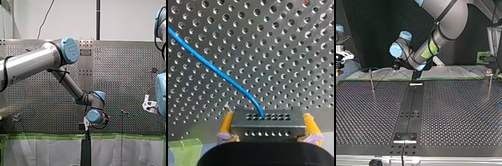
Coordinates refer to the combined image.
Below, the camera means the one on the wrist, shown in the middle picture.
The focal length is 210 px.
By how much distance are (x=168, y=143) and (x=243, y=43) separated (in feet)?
0.911

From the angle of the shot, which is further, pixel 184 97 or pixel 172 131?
pixel 172 131

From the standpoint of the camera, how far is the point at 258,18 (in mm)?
265

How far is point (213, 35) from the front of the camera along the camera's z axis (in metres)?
0.286

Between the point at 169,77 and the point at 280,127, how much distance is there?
10.69 inches

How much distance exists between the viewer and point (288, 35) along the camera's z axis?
0.900 feet

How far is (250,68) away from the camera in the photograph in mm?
310

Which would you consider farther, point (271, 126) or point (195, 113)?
point (195, 113)

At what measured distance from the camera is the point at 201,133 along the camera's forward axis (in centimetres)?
40.6

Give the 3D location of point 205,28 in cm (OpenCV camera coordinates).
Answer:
(-6.0, -7.1, 28.3)

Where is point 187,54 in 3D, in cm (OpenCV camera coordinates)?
(-9.0, -4.1, 30.6)

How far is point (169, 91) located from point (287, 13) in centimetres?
22.3

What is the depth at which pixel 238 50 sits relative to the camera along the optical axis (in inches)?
11.59

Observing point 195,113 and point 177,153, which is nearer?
point 195,113

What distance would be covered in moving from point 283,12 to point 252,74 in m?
0.101

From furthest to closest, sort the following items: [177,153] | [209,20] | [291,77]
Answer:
[177,153] → [291,77] → [209,20]

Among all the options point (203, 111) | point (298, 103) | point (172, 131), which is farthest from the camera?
point (172, 131)

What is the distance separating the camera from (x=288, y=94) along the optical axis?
1.090ft

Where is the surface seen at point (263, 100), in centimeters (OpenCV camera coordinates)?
(2.0, 3.0, 34.6)

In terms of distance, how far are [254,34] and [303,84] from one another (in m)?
0.111

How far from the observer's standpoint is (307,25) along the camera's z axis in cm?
26.5

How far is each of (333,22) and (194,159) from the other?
36.2cm

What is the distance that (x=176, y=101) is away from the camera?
0.363m
